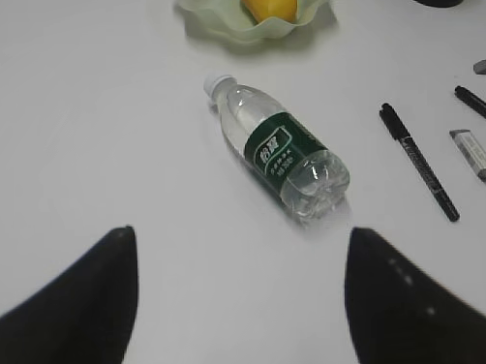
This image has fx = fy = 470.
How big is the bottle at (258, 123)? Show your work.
True size: about 17.3 cm
Endpoints: (214, 75), (333, 205)
Size in pixels = sqrt((333 - 214)^2 + (205 - 75)^2) = 176 px
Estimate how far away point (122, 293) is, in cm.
10.5
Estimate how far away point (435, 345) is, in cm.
7.1
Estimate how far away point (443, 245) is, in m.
0.391
